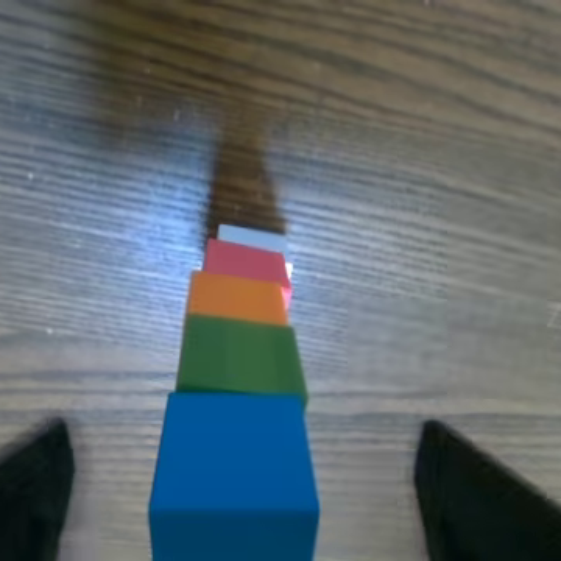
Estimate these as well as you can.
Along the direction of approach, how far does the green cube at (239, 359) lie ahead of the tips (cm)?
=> 2.6 cm
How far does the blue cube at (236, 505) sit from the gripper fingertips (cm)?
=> 1.2 cm
